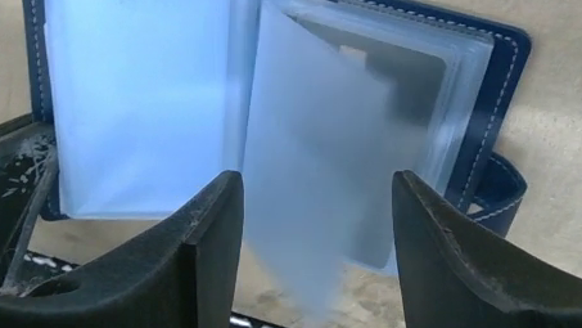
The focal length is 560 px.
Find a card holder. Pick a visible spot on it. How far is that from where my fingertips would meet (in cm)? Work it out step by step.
Where the fingertips would meet: at (316, 182), depth: about 15.0 cm
Card holder: at (219, 63), depth: about 18.0 cm
Forward = object depth - fingertip depth = 18.0 - 15.0 = 3.0 cm
Right of the fingertips: about -3.2 cm
Down from the fingertips: about -3.5 cm
Total distance = sqrt(forward^2 + right^2 + down^2) = sqrt(3.0^2 + (-3.2)^2 + (-3.5)^2) = 5.6 cm
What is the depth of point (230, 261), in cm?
12.9
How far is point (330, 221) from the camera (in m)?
0.191
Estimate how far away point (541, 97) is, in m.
0.169
